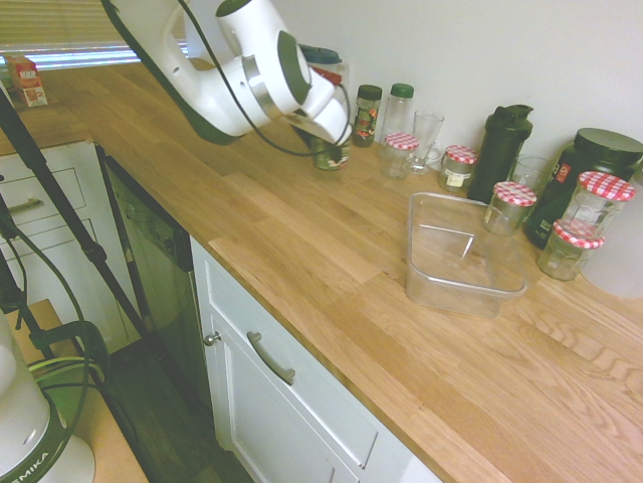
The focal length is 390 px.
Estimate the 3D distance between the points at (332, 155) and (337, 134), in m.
0.115
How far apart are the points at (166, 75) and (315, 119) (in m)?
0.244
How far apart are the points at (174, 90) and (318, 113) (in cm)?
23.3
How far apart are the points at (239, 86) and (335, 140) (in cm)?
20.4
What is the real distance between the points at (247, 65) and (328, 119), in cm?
16.9
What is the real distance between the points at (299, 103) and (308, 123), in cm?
15.2
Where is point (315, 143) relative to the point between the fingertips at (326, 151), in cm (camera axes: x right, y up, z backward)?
-2.1, 2.0, -1.2
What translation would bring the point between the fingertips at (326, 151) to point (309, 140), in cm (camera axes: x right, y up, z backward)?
-3.3, 2.2, 0.5
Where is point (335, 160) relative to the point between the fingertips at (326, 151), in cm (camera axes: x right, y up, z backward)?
1.8, -2.5, 2.9
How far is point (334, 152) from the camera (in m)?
0.760
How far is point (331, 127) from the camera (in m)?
0.640
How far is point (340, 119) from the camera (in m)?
0.645
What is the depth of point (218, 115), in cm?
52.4
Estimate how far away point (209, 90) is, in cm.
51.5
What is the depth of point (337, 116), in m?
0.639
